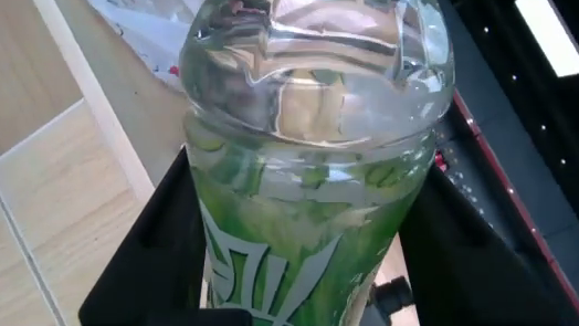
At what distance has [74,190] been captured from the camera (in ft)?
1.03

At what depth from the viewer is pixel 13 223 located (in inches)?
13.10

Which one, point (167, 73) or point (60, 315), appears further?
point (167, 73)

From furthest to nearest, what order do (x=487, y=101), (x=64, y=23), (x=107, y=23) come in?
(x=487, y=101)
(x=107, y=23)
(x=64, y=23)

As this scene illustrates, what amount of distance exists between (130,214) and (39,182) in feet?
0.33

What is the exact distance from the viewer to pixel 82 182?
31.0cm

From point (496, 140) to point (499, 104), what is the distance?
20.0cm

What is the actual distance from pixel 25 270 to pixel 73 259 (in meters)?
0.06

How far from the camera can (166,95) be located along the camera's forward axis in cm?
42.9

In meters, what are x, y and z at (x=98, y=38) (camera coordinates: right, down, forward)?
(-0.187, -0.123, 0.344)

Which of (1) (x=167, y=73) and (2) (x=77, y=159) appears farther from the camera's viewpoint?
(1) (x=167, y=73)

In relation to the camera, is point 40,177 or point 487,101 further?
point 487,101

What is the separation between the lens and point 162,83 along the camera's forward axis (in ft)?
1.43

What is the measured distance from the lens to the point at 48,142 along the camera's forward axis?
315 mm

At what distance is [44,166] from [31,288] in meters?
0.12

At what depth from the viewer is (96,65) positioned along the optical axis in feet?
1.02

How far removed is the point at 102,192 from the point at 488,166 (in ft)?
6.87

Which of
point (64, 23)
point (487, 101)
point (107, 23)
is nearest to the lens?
point (64, 23)

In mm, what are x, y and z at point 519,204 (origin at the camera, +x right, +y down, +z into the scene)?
(1277, 232, 2062)

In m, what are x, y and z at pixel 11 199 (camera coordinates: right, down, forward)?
(-0.262, 0.034, 0.331)

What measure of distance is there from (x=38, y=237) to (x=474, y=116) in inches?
84.74

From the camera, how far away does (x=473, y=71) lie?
2000mm

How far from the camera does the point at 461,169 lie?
2.04 m
